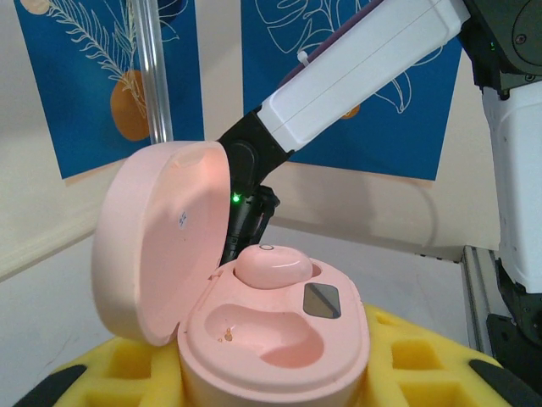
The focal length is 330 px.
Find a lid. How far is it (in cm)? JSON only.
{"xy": [136, 253], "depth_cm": 6.1}
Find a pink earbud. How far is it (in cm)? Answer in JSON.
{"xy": [266, 267], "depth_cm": 8.9}
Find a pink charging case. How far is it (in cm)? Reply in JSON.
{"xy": [289, 345], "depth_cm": 7.3}
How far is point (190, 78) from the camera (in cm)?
78.2
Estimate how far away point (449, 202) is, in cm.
64.7
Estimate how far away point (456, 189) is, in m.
0.63
